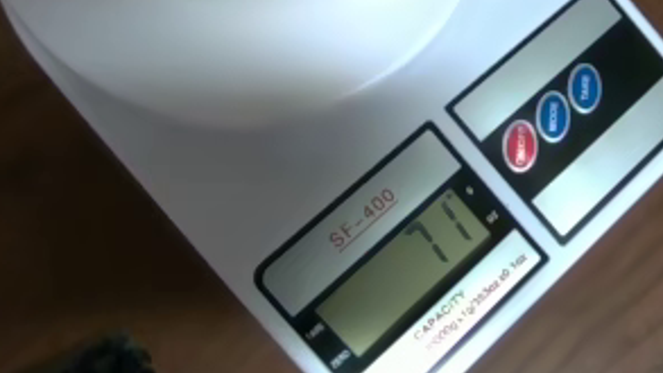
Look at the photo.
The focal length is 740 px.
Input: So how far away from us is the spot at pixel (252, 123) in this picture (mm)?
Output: I'd estimate 211 millimeters.
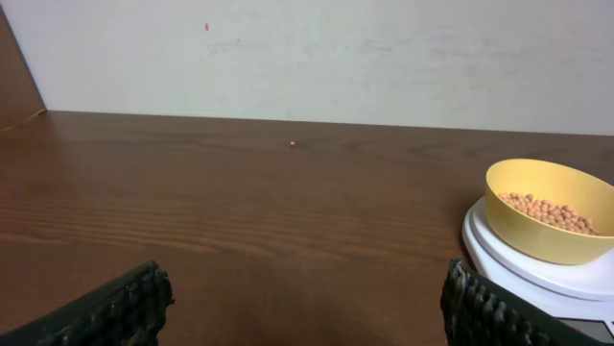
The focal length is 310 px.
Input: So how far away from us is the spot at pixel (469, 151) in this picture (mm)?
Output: I'd estimate 529 millimeters.
